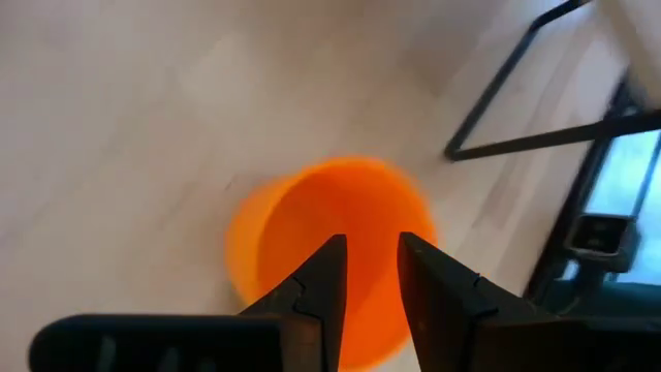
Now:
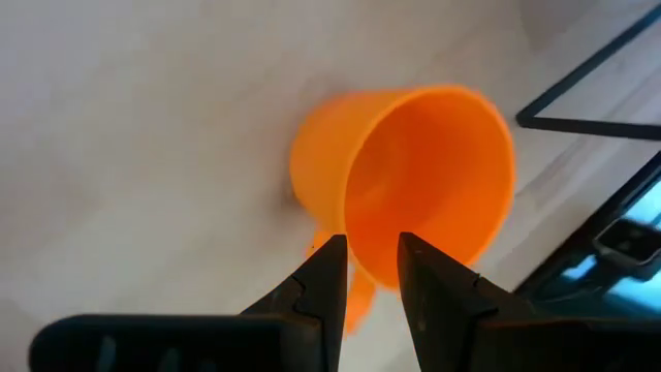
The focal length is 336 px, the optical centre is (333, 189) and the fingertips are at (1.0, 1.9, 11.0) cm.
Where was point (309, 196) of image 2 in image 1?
[246, 281]
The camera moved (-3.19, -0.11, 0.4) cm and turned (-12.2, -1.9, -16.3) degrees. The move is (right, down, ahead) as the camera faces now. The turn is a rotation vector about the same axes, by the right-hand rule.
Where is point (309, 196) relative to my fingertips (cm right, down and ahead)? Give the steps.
In image 1: (246, 281)
Lens distortion: small
Without the rotation = (246, 281) rotated by (12.2, 1.9, 16.3) degrees = (248, 182)
Shift in x = 248 − 309 = -61 px
Pixels from centre = 248 − 333 = -85 px
Depth = (focal length × move right − pixels from centre × move ahead) ÷ shift = (336 × (-3.19) − (-85) × 0.4) ÷ (-61) = (-1071.84 − (-34)) ÷ (-61) = -1037.84 ÷ (-61) = 17.0 cm
Right of the camera = (x − centre x) × depth ÷ focal length = (309 − 333) × 17.0 ÷ 336 = -1.2 cm
Down from the camera = (y − centre y) × depth ÷ focal length = (196 − 189) × 17.0 ÷ 336 = 0.4 cm
Offset = (right, down, depth) − fingertips = (-1.2, 0.4, 17.0) − (1.0, 1.9, 11.0) = (-2.2, -1.5, 6.0) cm
Would closing now pinch that exact spot? no
